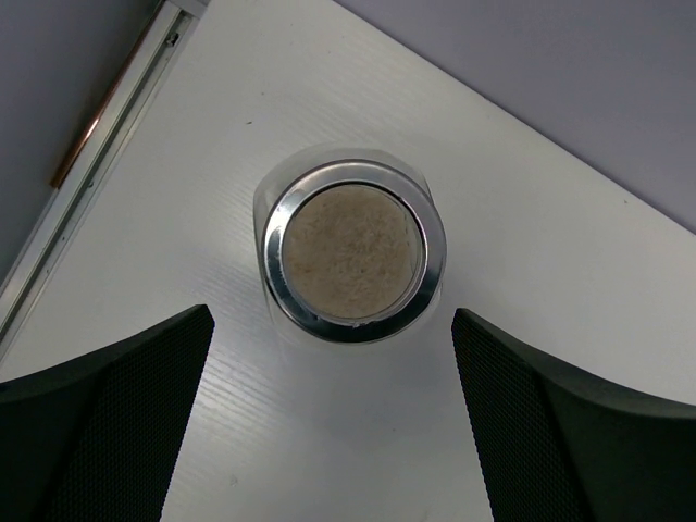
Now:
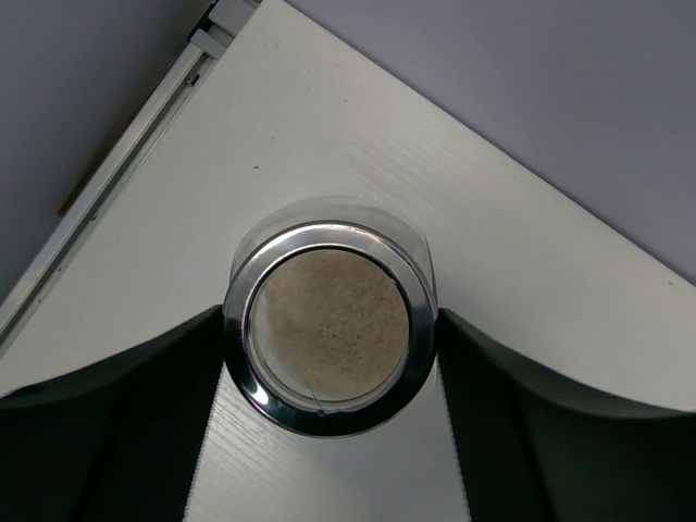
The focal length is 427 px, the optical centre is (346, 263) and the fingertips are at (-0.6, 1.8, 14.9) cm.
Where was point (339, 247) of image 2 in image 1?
[356, 182]
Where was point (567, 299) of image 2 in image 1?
[540, 224]
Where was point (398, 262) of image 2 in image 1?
[409, 191]
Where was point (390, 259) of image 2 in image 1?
[402, 188]
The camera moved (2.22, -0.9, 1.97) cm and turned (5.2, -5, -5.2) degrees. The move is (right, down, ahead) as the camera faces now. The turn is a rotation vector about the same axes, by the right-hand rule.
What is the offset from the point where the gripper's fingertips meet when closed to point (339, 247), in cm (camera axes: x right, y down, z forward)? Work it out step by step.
Same point in image 1: (356, 182)
Lens distortion: small
Without the rotation = (356, 182) rotated by (-5.2, 5, 5.2) degrees = (399, 224)
Shift in x = 399 - 339 = 60 px
Pixels from centre = 399 - 346 = 53 px
Depth = (focal length × move right - pixels from centre × move ahead) / shift = (427 × 2.22 - 53 × 1.97) / 60 = (947.94 - 104.41) / 60 = 843.53 / 60 = 14.1 cm
Right of the camera = (x - centre x) × depth / focal length = (339 - 346) × 14.1 / 427 = -0.2 cm
Down from the camera = (y - centre y) × depth / focal length = (247 - 263) × 14.1 / 427 = -0.5 cm
From the fingertips = (right, down, depth) - fingertips = (-0.2, -0.5, 14.1) - (-0.6, 1.8, 14.9) = (0.4, -2.3, -0.8) cm
Is that point where the fingertips would close? no
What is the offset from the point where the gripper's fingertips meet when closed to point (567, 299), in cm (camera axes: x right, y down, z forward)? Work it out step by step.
Same point in image 1: (540, 224)
Lens distortion: small
Without the rotation = (540, 224) rotated by (-5.2, 5, 5.2) degrees = (587, 282)
Shift in x = 587 - 567 = 20 px
Pixels from centre = 587 - 346 = 241 px
Depth = (focal length × move right - pixels from centre × move ahead) / shift = (427 × 2.22 - 241 × 1.97) / 20 = (947.94 - 474.77) / 20 = 473.17 / 20 = 23.7 cm
Right of the camera = (x - centre x) × depth / focal length = (567 - 346) × 23.7 / 427 = 12.3 cm
Down from the camera = (y - centre y) × depth / focal length = (299 - 263) × 23.7 / 427 = 2.0 cm
From the fingertips = (right, down, depth) - fingertips = (12.3, 2.0, 23.7) - (-0.6, 1.8, 14.9) = (12.9, 0.2, 8.8) cm
Is that point where the fingertips would close? no
